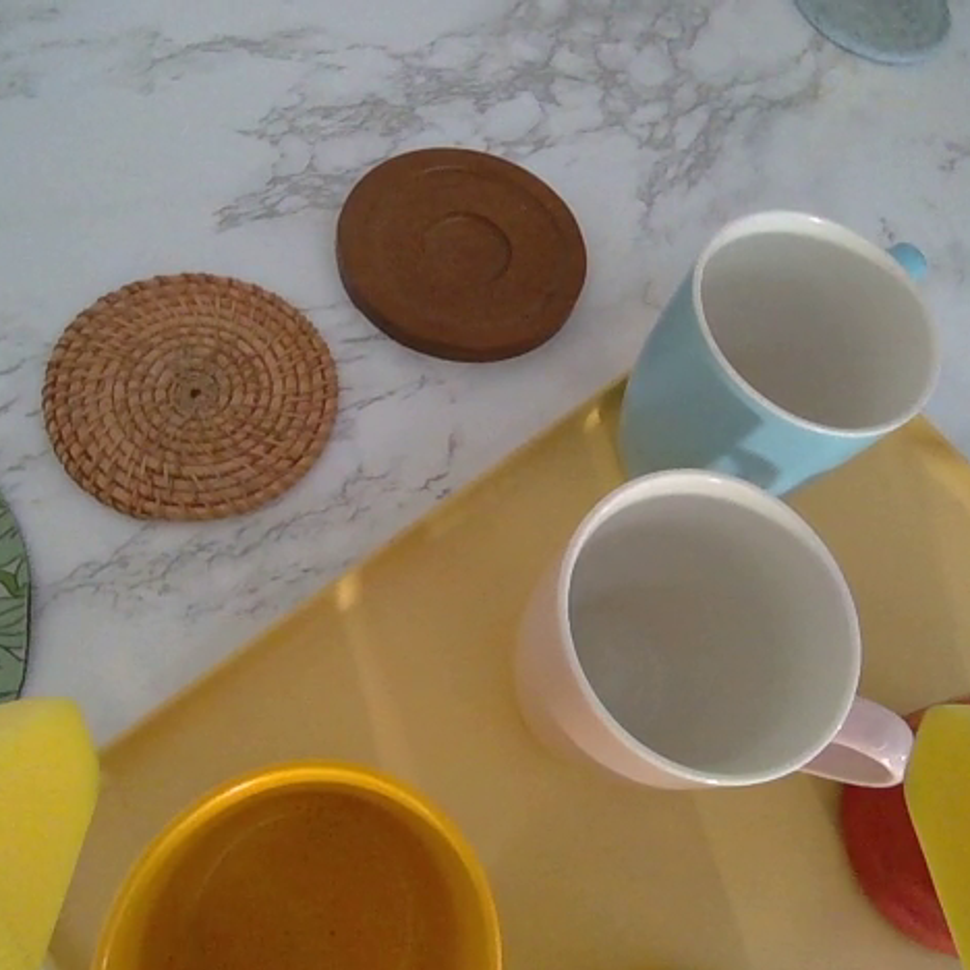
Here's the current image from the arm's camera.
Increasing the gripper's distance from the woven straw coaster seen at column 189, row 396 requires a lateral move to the right.
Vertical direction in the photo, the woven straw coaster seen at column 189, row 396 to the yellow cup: down.
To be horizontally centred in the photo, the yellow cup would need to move right.
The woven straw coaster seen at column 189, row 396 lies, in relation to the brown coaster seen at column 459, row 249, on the left side of it in the image.
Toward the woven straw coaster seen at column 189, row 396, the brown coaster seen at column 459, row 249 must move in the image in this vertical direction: down.
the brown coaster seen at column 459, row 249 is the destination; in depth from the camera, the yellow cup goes farther
